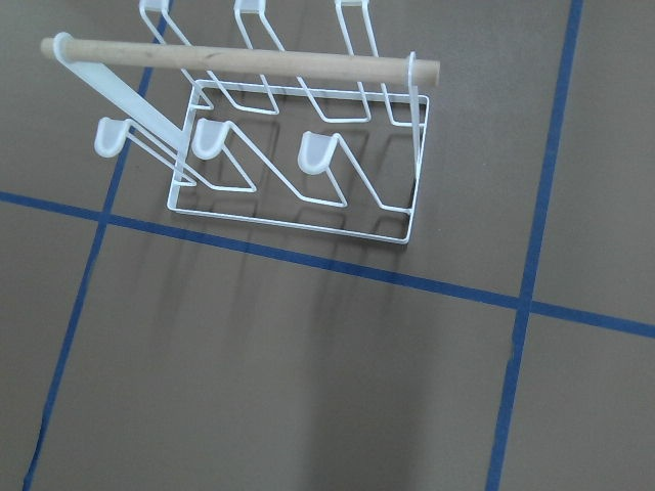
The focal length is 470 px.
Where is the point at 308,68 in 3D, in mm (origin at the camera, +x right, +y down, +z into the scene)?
(-11, -97, 261)

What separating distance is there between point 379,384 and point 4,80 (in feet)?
1.706

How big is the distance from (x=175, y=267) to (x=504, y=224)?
298 mm

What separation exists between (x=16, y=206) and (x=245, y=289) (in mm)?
271

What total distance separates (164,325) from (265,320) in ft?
0.322

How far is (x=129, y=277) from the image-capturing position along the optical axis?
0.454 m

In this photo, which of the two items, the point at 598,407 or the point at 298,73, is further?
the point at 598,407

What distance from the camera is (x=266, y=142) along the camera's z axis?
1.465 feet

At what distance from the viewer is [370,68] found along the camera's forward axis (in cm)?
25.1

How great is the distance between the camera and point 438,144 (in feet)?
1.366

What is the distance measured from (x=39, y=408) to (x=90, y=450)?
2.69 inches

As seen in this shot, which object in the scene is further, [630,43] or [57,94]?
[57,94]

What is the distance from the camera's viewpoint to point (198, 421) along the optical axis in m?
0.417

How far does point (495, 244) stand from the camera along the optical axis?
1.288 ft

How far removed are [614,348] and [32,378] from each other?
51.8 centimetres

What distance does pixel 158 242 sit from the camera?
454 mm

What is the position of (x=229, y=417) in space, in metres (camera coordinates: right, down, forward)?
(-0.086, 0.152, 0.412)

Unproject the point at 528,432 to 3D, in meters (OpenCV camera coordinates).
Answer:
(0.155, 0.146, 0.366)

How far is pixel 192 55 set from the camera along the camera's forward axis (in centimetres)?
27.5

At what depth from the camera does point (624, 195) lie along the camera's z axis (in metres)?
0.380

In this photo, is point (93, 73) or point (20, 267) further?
point (20, 267)

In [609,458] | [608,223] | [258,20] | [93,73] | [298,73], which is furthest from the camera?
[258,20]

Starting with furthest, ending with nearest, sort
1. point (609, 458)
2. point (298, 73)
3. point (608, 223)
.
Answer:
point (608, 223) → point (609, 458) → point (298, 73)
